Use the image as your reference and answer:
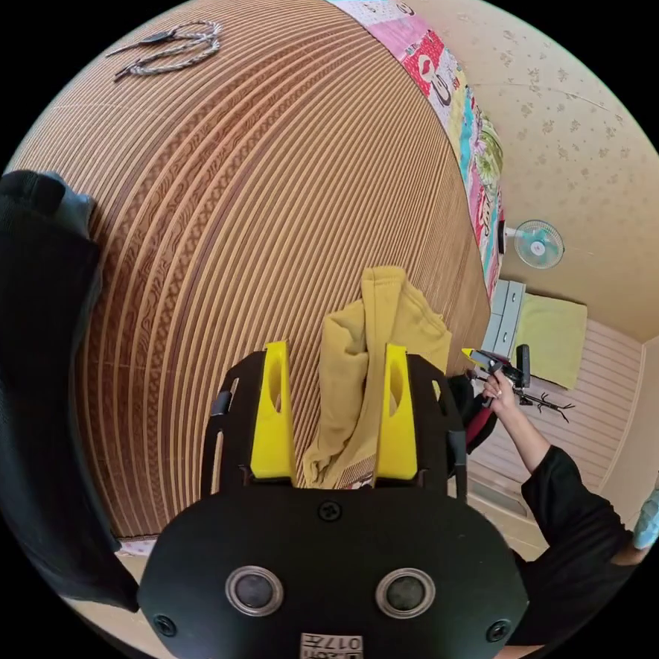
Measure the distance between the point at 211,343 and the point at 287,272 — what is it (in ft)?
0.310

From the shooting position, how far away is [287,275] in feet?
0.642

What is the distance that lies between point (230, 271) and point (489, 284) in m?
1.431

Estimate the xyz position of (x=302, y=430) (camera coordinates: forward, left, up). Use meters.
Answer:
(0.256, 0.037, -0.133)

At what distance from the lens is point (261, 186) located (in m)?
0.156

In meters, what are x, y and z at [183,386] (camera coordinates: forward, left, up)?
(0.150, 0.125, -0.046)

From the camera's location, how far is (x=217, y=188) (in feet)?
0.432

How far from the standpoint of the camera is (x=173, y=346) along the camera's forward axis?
140 mm

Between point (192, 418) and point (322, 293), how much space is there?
18.1 centimetres

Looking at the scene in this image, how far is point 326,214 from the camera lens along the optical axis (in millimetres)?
206

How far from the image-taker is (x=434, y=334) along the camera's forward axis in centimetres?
45.2

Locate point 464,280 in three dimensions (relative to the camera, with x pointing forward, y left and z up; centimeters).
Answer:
(63.6, -46.9, 18.1)

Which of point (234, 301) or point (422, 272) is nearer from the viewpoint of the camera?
point (234, 301)

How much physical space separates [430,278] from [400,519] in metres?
0.454

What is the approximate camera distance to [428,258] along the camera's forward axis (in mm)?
392

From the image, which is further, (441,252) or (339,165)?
(441,252)

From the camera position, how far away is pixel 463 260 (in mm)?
593

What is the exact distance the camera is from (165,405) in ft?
0.462

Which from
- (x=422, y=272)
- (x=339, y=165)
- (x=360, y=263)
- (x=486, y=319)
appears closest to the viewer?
(x=339, y=165)

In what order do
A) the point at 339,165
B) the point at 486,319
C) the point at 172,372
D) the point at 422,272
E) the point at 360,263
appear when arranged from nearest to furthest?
the point at 172,372
the point at 339,165
the point at 360,263
the point at 422,272
the point at 486,319

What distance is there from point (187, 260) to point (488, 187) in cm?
119.2

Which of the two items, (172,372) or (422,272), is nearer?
(172,372)

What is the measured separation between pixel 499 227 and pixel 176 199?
1.757 m
